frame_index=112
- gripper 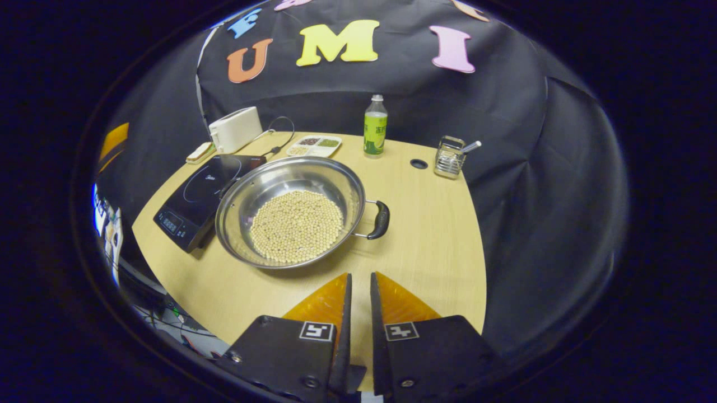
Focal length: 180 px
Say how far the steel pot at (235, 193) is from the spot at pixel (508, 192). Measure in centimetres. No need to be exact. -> 111
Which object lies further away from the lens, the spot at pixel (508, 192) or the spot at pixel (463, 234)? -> spot at pixel (508, 192)
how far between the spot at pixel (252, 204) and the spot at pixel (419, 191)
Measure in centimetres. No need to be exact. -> 39
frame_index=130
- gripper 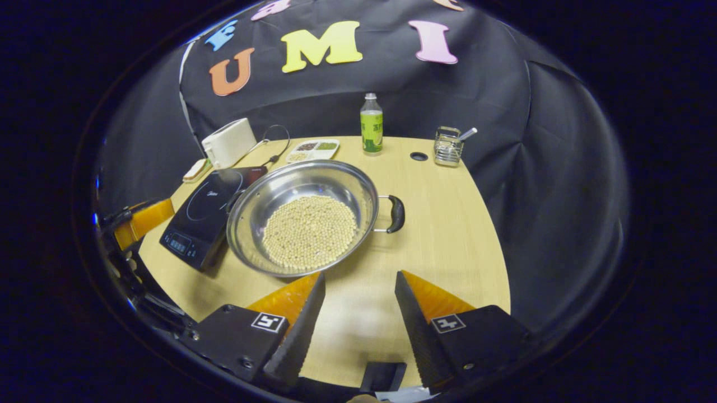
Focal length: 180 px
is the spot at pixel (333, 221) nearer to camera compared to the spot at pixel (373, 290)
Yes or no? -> No.
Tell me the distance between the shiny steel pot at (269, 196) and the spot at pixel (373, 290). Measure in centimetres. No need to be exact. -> 30
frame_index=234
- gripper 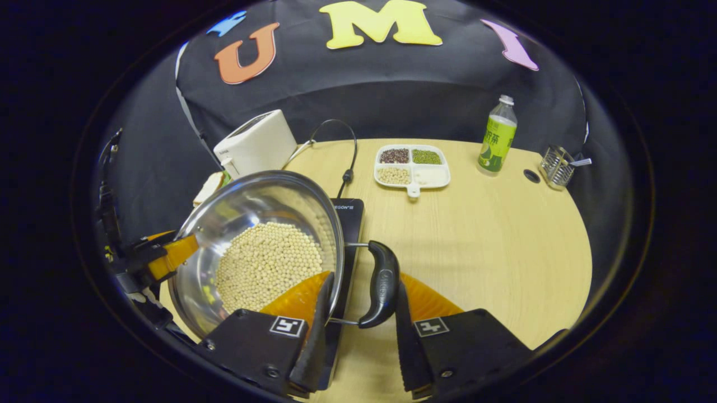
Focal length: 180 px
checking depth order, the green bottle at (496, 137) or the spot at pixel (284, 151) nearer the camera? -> green bottle at (496, 137)
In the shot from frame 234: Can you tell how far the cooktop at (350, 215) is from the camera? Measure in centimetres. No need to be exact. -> 25
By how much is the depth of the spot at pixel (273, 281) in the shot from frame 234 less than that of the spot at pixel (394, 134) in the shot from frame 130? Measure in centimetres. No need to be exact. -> 54
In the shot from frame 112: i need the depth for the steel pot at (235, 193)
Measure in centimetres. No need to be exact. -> 31
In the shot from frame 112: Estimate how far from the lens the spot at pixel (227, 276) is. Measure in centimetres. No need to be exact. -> 24
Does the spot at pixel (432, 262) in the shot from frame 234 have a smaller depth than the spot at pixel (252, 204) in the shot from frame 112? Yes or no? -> Yes.
